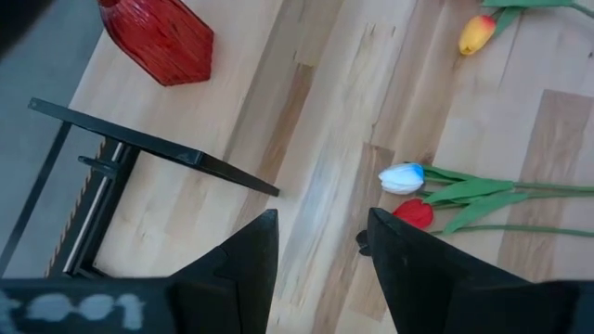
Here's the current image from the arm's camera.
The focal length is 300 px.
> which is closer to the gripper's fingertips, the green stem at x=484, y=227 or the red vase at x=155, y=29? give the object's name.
the red vase
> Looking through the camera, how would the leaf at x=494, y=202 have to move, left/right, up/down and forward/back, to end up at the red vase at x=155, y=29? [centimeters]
left 31.5 centimetres; up 14.0 centimetres; back 9.4 centimetres
